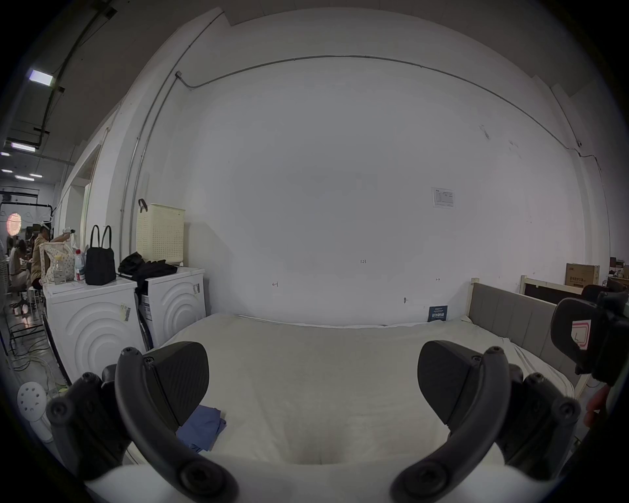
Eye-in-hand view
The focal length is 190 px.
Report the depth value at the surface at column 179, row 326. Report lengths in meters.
1.001 m
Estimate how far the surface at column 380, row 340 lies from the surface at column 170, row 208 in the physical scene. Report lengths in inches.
69.6 in
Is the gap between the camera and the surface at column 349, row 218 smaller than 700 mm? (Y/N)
N
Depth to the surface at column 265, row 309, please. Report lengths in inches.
54.7 in
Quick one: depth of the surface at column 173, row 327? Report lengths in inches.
37.1 in
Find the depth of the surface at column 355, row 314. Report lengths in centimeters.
130.5 cm
